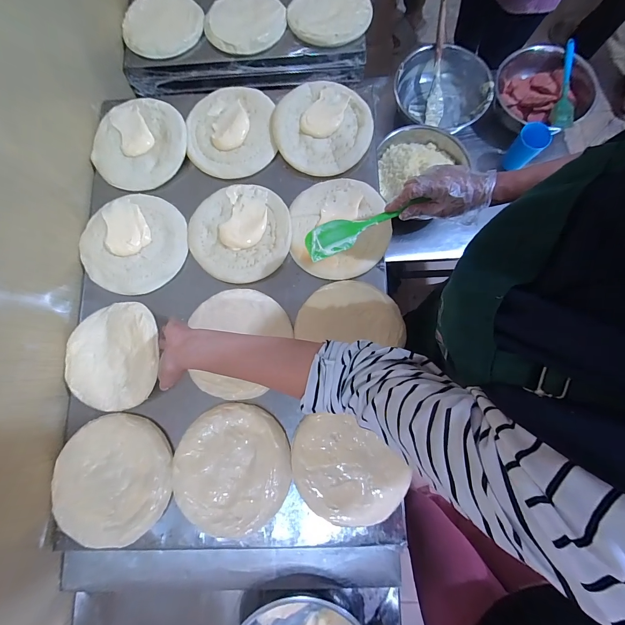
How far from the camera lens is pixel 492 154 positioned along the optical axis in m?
0.909

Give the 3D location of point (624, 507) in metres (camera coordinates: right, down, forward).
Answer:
(0.153, 0.095, 0.150)

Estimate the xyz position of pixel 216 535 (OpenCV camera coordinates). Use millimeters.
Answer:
(-162, 375, 515)

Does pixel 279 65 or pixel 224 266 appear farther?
pixel 279 65

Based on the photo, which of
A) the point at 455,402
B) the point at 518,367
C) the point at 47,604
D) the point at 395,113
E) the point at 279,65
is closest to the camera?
the point at 518,367

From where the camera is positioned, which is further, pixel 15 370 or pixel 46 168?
pixel 46 168

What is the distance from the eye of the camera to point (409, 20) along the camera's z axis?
1616mm

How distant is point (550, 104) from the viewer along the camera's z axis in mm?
847

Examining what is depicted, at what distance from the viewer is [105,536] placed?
504 millimetres

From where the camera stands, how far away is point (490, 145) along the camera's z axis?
0.902 m

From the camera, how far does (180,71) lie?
0.777 metres

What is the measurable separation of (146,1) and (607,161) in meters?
1.087

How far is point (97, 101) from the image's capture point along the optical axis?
0.684 m

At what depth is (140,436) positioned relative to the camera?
1.779ft

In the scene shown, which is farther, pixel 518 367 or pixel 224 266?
pixel 224 266

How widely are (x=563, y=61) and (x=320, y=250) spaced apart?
3.344 ft

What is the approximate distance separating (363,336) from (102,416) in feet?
1.626

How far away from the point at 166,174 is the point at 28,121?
0.713 feet

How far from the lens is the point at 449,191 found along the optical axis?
1.453ft

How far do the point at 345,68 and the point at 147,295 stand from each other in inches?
29.06

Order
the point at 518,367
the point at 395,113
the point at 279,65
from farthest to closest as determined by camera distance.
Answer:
the point at 395,113 > the point at 279,65 > the point at 518,367

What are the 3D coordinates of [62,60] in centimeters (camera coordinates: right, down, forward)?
(-50.6, -51.0, 61.9)

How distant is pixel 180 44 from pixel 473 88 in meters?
0.806
